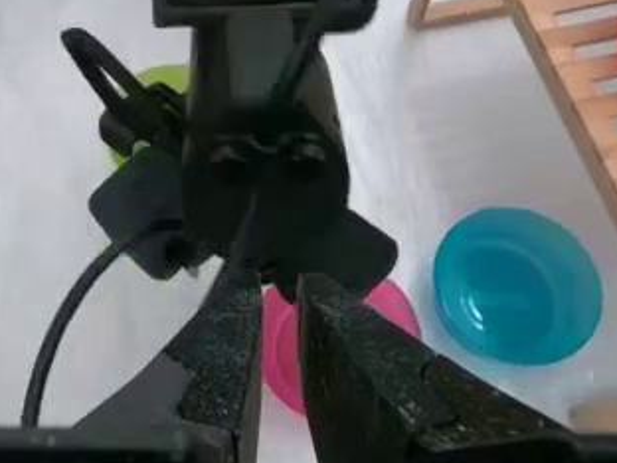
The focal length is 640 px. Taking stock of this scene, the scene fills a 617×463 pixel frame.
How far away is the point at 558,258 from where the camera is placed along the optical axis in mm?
522

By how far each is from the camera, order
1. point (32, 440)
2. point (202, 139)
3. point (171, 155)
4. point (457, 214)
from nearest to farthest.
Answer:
1. point (32, 440)
2. point (202, 139)
3. point (171, 155)
4. point (457, 214)

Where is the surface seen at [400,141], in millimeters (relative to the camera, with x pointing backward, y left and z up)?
(-603, -83, 84)

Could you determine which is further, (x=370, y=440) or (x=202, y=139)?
(x=202, y=139)

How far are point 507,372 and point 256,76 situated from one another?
375mm

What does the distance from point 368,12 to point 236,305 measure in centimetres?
20.3

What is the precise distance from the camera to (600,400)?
49.7cm

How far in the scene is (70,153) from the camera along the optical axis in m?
0.58

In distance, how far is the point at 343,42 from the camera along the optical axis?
64.6 centimetres

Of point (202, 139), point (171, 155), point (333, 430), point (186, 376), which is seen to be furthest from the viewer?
point (171, 155)

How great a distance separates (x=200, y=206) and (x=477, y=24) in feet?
1.65

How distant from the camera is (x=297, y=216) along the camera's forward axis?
0.808ft

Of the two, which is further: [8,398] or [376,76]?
[376,76]

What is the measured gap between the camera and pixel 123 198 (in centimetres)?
32.5

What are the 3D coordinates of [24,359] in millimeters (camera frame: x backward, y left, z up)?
(-506, 233, -105)

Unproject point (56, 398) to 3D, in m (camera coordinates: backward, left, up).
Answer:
(-0.496, 0.201, -0.133)

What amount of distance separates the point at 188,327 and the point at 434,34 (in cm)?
62.5

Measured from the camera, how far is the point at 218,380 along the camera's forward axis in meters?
0.07

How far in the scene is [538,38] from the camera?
0.43 metres

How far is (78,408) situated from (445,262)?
31.2 cm

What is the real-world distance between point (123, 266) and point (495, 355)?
0.31m

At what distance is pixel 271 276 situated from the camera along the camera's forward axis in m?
0.27

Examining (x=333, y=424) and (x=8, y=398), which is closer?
(x=333, y=424)
